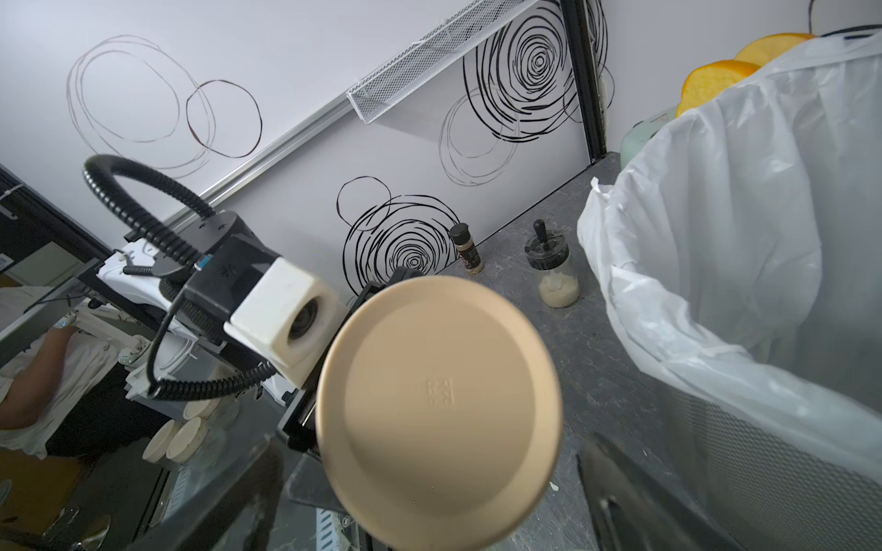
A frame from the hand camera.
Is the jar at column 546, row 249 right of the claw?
yes

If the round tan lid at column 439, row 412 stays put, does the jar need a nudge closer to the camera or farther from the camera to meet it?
closer

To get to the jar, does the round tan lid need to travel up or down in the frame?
up

